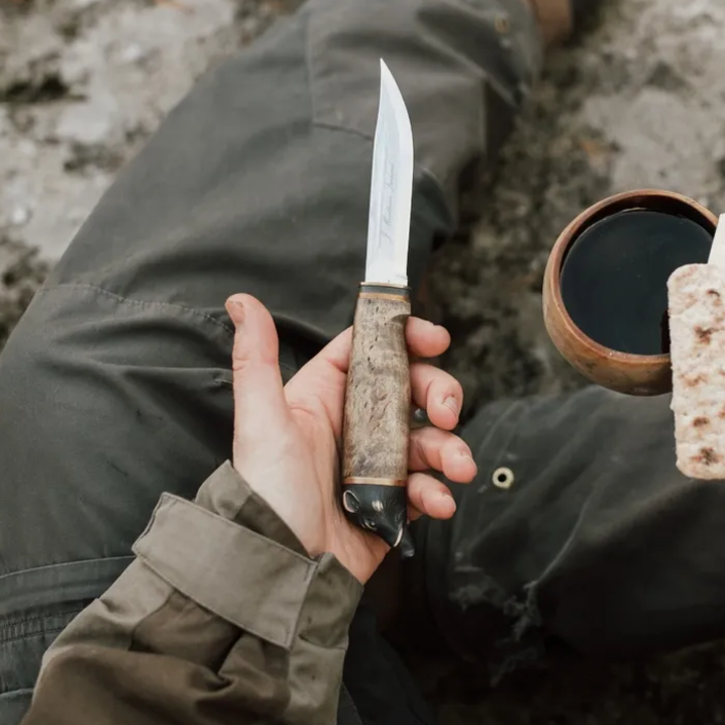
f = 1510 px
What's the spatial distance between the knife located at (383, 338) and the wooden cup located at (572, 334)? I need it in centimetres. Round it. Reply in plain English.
approx 9 cm
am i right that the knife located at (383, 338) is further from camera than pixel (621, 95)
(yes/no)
No.
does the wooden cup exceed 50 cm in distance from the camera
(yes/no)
Yes.
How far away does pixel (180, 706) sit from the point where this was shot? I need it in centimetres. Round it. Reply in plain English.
About 60 cm from the camera.
